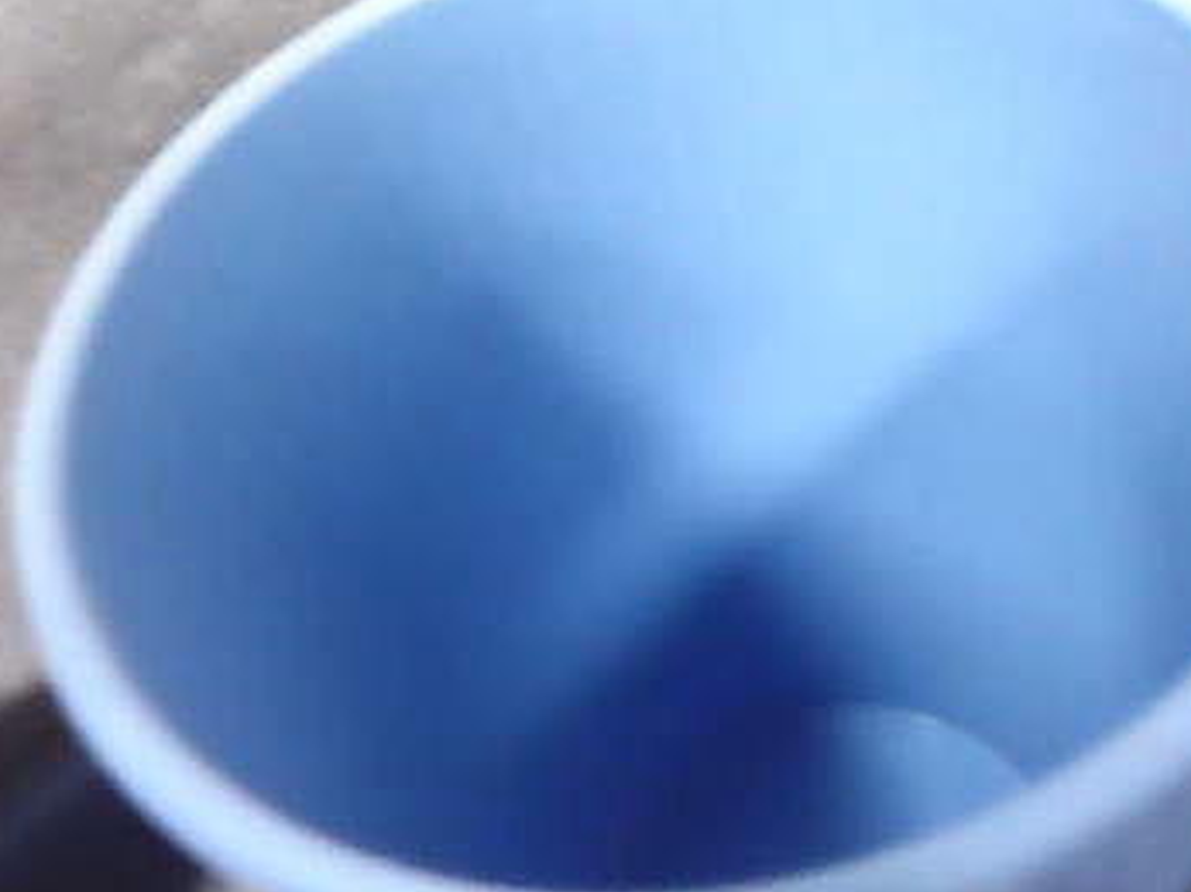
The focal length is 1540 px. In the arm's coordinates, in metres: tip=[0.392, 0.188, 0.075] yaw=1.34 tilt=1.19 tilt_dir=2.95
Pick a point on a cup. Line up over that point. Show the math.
Cup: pixel (712, 427)
Spot straight below the gripper: (807, 882)
Offset right in the picture ≈ -0.006 m
Offset up in the picture ≈ 0.019 m
Picture right, in the arm's axes = (cos(yaw), sin(yaw)) = (cos(1.34), sin(1.34)) = (0.229, 0.973)
Picture up, in the arm's axes = (-sin(yaw), cos(yaw)) = (-0.973, 0.229)
Move = offset right · picture right + offset up · picture up = -0.006 · (0.229, 0.973) + 0.019 · (-0.973, 0.229) = (-0.020, -0.001) m
Target = tip + move = (0.392, 0.188) + (-0.020, -0.001) = (0.372, 0.187) m
Length of the move = √((-0.020)² + (-0.001)²) = 0.02002 m
Lined up to begin with (within 0.02 m)? 0.02002 ≥ 0.02, so no
